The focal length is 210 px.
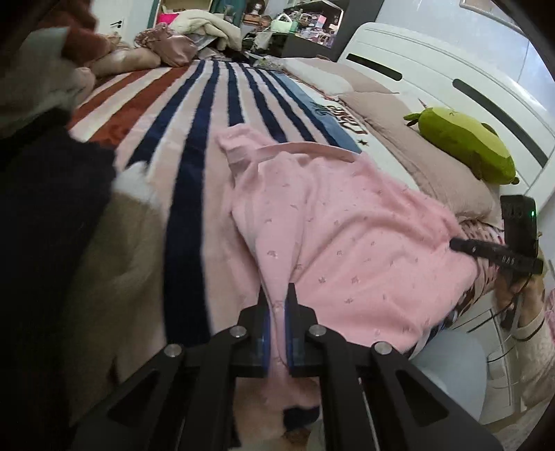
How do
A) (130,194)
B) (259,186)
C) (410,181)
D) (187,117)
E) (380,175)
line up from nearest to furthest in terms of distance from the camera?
1. (130,194)
2. (259,186)
3. (380,175)
4. (187,117)
5. (410,181)

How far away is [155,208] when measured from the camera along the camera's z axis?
0.153 meters

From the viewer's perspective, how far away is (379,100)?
1.972ft

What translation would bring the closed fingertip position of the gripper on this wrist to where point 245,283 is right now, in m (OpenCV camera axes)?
(-0.023, 0.002, 0.027)

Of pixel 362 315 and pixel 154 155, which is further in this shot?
pixel 154 155

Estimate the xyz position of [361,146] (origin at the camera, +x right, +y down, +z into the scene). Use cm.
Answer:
(20.1, -20.7, 44.2)

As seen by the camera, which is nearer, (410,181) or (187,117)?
(187,117)

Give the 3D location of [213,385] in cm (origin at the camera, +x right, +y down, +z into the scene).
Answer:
(-1.8, 4.4, 4.8)

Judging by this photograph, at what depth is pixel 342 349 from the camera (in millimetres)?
63

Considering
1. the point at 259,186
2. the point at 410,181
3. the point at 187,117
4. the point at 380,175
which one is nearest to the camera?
the point at 259,186

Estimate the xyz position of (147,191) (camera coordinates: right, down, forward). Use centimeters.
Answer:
(-10.9, -3.6, 15.4)

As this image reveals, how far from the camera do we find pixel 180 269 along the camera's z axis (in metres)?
0.148

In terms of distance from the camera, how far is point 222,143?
0.897 feet

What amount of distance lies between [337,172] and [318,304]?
7.63 inches

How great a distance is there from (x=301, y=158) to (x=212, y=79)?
573 mm

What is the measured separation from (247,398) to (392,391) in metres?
0.100

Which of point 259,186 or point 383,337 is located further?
point 259,186

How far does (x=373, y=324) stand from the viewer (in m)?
0.123

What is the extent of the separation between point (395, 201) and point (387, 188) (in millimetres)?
22

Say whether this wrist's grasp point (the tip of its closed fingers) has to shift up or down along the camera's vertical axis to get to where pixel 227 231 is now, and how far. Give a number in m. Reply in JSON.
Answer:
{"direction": "up", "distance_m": 0.038}

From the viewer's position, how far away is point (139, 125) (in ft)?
0.872

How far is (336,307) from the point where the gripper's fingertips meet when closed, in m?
0.043

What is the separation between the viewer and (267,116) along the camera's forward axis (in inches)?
15.92

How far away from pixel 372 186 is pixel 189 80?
63.4cm

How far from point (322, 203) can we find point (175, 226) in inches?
5.41

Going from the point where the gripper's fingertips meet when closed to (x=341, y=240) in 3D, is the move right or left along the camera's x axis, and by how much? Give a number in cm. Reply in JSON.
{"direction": "right", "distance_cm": 5.6}

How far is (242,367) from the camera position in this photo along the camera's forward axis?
61 mm
